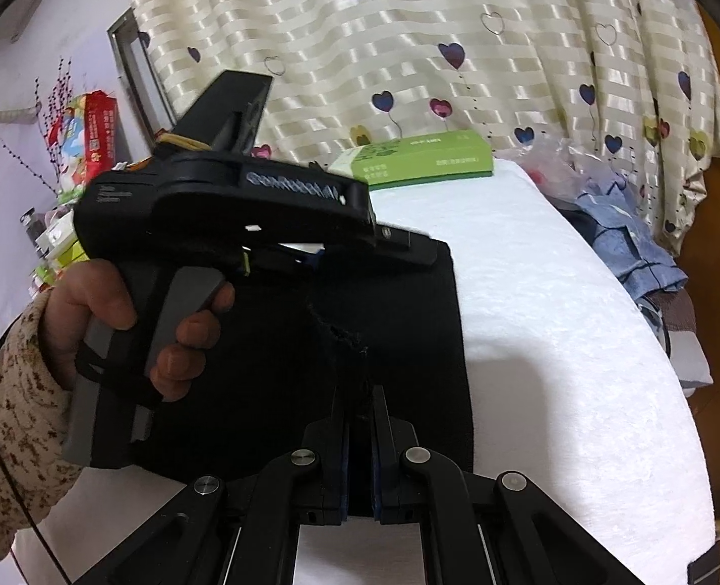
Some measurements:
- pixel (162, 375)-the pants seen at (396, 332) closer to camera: pixel (162, 375)
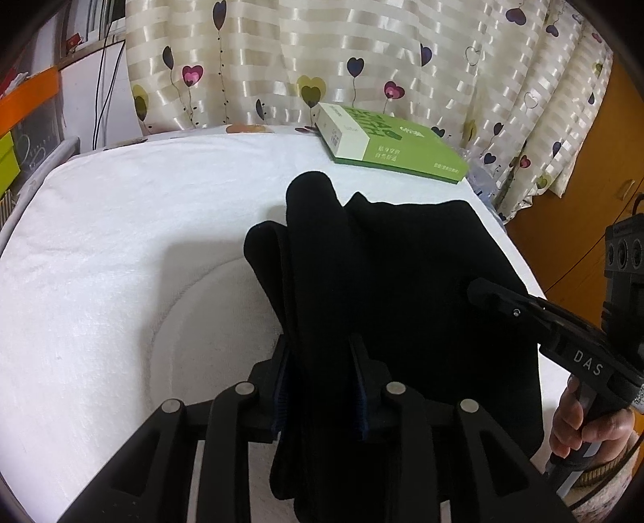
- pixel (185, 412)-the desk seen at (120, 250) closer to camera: pixel (185, 412)
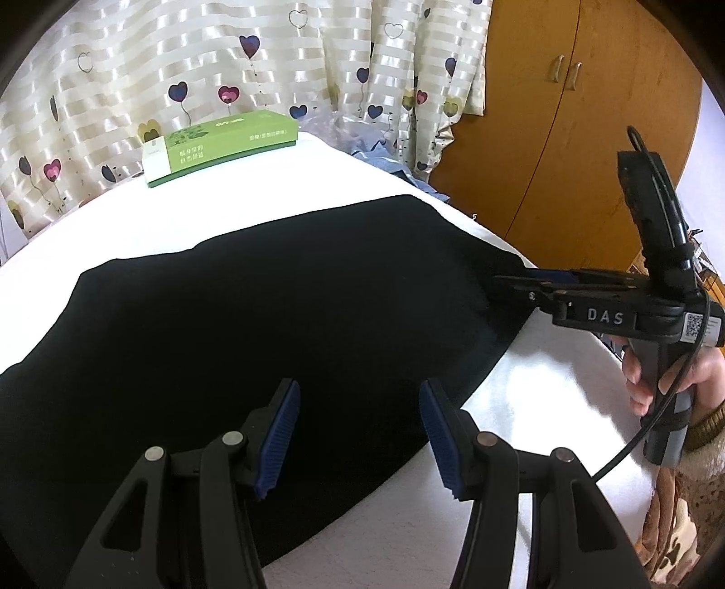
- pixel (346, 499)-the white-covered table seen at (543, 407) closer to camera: pixel (346, 499)
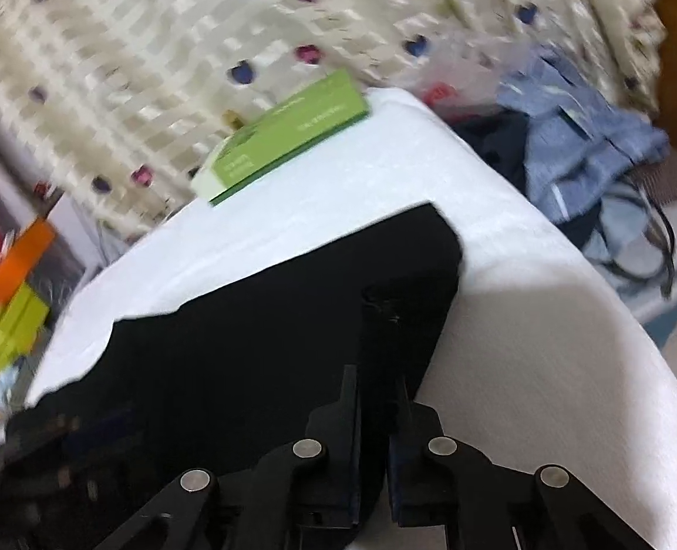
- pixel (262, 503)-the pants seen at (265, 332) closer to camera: pixel (262, 503)
